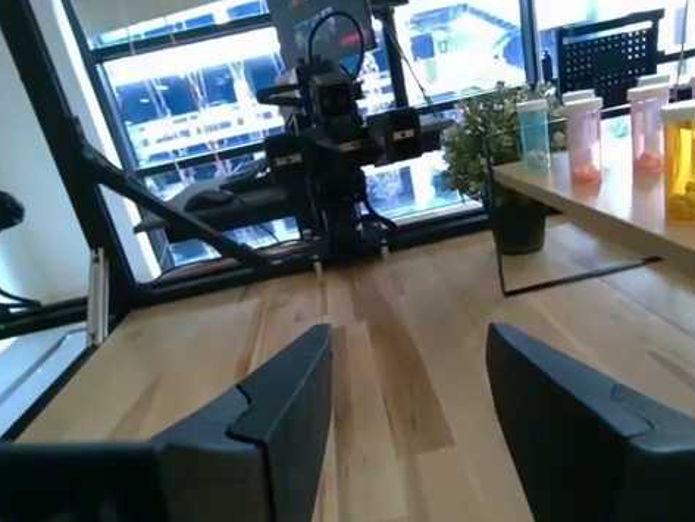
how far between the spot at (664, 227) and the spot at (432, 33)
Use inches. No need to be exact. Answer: 102 inches
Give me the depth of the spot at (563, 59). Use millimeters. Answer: 2147 millimeters
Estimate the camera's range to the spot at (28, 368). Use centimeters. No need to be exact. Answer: 64 centimeters
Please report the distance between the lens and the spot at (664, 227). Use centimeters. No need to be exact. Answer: 25 centimeters
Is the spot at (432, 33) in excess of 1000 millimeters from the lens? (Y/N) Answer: Y
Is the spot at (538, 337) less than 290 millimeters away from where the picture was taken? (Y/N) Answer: N
